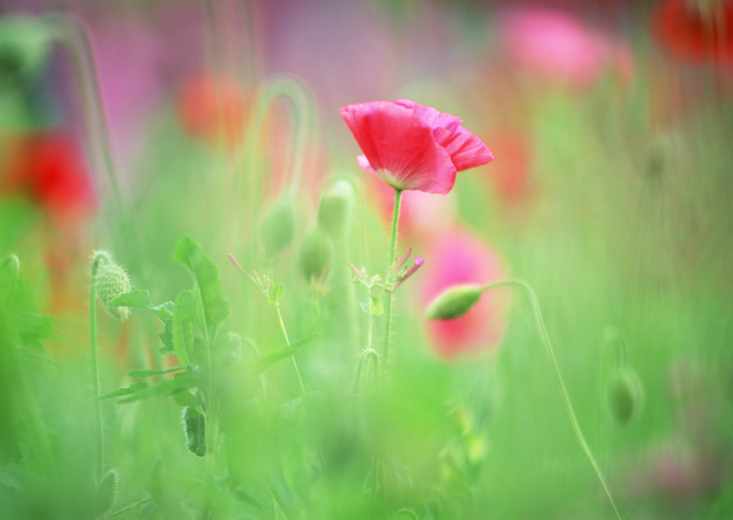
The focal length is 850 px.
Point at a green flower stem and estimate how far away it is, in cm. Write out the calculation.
Location: (96, 358)
Endpoints: (94, 257), (98, 477)
Apparent span = √((98 - 94)² + (477 - 257)²) = 220 px
True span ≈ 7.4 cm
Distance = focal length × true span / apparent span = 850 × 7.4 / 220 = 28.6 cm
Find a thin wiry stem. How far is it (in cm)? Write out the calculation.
Location: (389, 263)
Endpoints: (383, 371), (396, 190)
Apparent span = √((396 - 383)² + (371 - 190)²) = 181 px
True span ≈ 6.6 cm
Distance = focal length × true span / apparent span = 850 × 6.6 / 181 = 31.0 cm
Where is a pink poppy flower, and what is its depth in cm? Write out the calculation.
Location: (413, 145)
Endpoints: (341, 116), (492, 160)
Apparent span = √((492 - 341)² + (160 - 116)²) = 157 px
True span ≈ 5.7 cm
Distance = focal length × true span / apparent span = 850 × 5.7 / 157 = 30.9 cm
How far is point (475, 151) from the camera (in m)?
0.32
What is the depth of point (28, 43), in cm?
42.2
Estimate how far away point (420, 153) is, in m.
0.31
